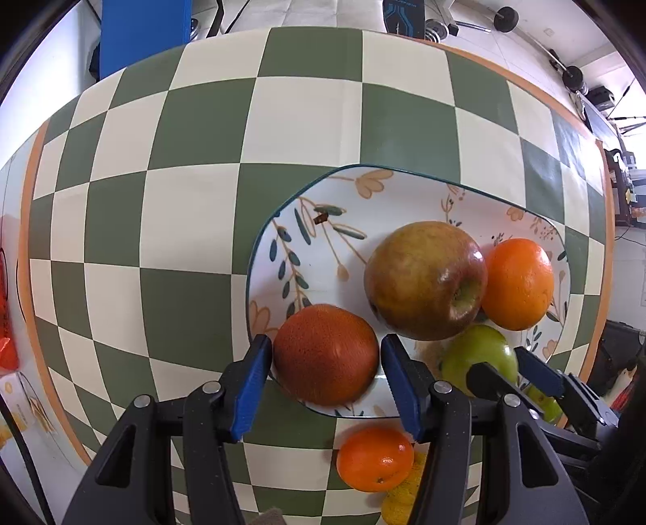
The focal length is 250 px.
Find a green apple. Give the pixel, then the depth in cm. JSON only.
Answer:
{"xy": [481, 355], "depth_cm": 13.3}

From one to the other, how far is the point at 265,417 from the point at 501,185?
273 millimetres

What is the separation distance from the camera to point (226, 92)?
13.8cm

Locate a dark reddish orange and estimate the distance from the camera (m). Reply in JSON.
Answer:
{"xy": [327, 355], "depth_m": 0.104}

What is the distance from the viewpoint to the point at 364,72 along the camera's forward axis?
0.142 m

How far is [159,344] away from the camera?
0.159 m

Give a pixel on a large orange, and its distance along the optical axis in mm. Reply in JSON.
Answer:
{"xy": [517, 282], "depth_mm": 117}

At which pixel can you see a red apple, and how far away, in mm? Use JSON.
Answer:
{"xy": [424, 278], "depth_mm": 100}

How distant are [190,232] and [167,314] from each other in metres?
0.064

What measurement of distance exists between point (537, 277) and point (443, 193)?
82 mm

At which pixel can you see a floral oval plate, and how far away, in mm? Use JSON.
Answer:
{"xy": [404, 171], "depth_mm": 127}

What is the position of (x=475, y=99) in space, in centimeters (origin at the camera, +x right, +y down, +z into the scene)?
(13.4, -15.5, 14.8)

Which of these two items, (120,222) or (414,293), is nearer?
(414,293)

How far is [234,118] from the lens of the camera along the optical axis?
14.2 centimetres

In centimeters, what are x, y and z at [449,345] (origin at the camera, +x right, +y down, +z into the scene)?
(9.2, 5.3, 16.1)

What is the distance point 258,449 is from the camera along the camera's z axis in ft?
0.577

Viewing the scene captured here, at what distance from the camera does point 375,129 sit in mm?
149

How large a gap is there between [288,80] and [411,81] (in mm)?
97

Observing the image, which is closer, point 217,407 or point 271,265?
point 217,407

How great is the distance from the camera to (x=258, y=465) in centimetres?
17.9

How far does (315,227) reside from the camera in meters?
0.141

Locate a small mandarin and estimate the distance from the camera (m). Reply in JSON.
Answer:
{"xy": [376, 458], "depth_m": 0.139}
